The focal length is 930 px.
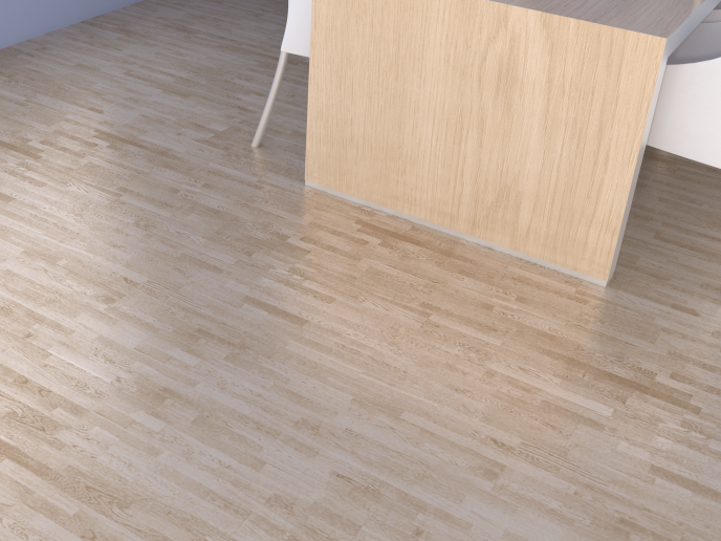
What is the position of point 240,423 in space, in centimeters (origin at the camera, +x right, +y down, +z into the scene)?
(-27, 34, 206)

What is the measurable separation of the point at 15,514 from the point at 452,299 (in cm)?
123

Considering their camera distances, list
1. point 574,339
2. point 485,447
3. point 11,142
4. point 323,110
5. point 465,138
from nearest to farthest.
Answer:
point 485,447 → point 574,339 → point 465,138 → point 323,110 → point 11,142

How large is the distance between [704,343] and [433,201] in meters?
0.85

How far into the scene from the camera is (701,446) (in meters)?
2.11

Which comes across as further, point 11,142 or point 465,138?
point 11,142

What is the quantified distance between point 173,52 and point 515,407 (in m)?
2.46

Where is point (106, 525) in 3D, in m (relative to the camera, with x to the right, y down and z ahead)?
(-0.49, 0.49, 1.79)

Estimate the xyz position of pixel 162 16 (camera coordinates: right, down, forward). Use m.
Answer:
(-0.94, -1.21, 4.34)

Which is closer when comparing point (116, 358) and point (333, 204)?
point (116, 358)

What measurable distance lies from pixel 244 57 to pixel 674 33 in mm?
2114

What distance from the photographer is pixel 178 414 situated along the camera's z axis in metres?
2.07

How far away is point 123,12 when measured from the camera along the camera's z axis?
4.36 m

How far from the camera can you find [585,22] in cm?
231

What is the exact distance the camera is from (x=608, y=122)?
2401mm

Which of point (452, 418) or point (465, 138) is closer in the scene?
point (452, 418)

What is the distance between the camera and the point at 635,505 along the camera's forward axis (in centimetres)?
195

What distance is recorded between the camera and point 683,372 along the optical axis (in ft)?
7.64

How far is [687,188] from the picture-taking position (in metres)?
3.17

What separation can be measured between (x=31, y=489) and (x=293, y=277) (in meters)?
0.95

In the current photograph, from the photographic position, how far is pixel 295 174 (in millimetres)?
3070

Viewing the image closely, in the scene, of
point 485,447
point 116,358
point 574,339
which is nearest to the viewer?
point 485,447

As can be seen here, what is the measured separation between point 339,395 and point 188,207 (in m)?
0.96
